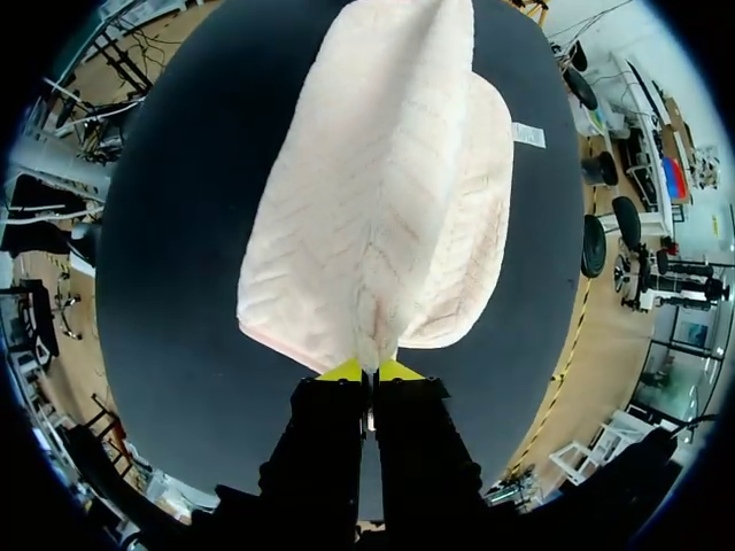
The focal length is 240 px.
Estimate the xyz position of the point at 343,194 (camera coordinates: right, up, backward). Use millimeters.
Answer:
(-21, 56, -164)

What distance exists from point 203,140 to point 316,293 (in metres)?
0.214

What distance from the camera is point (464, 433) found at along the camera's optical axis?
25.5cm

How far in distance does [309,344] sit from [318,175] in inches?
4.90

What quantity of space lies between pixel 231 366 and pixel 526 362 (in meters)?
0.357

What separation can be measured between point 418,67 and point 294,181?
0.522 feet

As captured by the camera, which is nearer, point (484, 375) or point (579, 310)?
point (484, 375)

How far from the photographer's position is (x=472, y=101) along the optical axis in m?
0.206

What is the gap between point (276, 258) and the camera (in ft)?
0.548

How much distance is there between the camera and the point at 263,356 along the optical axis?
0.688 feet

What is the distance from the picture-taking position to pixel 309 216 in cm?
16.8

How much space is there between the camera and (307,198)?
16.9 cm

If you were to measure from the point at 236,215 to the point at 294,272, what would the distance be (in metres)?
0.097

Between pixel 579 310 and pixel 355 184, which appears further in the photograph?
pixel 579 310

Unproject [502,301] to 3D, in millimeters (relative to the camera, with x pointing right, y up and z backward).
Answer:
(147, -32, -246)

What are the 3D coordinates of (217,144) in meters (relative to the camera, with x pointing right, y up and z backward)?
(-0.162, 0.135, -0.187)

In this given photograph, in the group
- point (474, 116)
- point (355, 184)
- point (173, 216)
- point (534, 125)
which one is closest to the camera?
point (355, 184)

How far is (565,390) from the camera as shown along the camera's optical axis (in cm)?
126.8

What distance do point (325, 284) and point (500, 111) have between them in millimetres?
281

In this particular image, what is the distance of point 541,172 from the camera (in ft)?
0.810

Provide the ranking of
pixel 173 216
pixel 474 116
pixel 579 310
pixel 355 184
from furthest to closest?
pixel 579 310 > pixel 474 116 > pixel 173 216 > pixel 355 184

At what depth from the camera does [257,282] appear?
0.165 m

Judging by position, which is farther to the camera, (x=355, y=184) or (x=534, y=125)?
(x=534, y=125)
